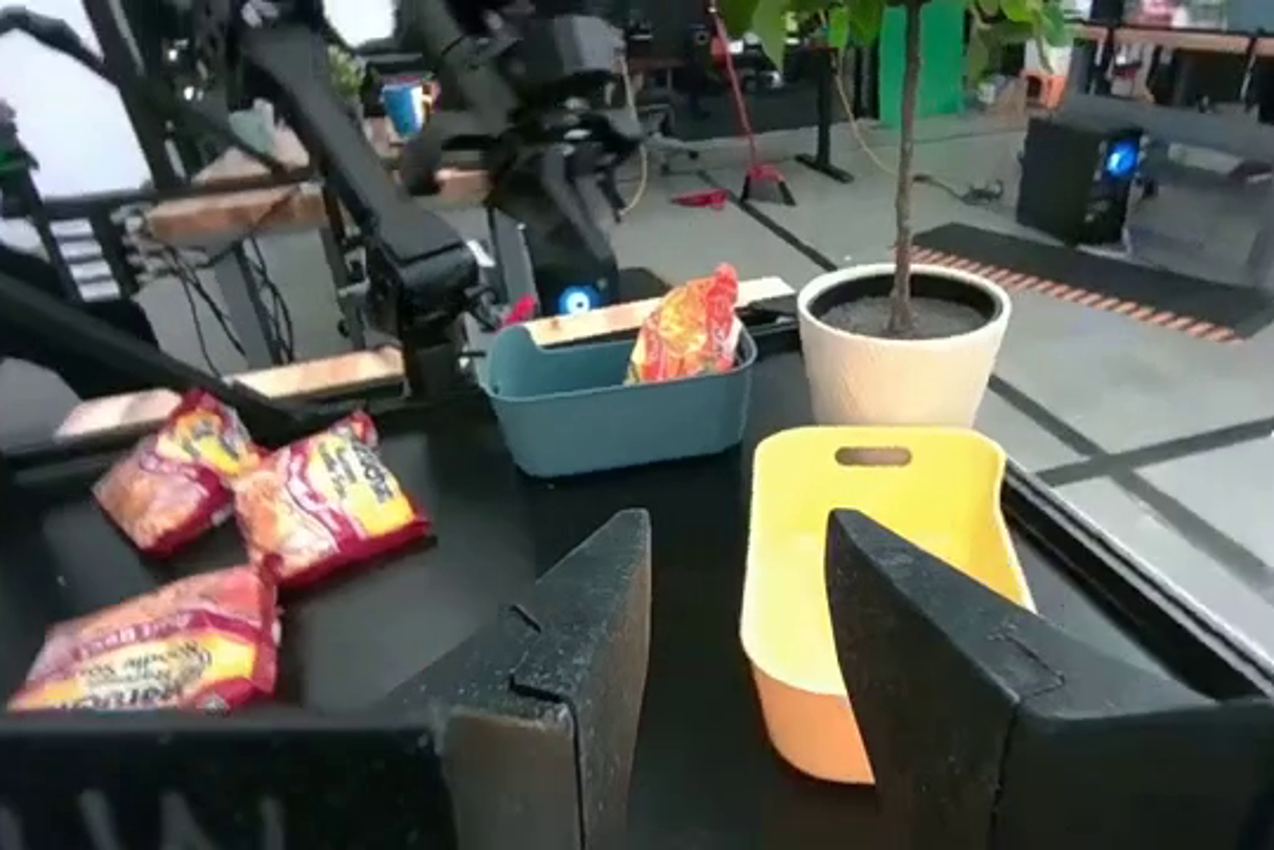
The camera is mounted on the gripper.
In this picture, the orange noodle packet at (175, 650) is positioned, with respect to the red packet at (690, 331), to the left.
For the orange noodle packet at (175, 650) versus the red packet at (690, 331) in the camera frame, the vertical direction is down.
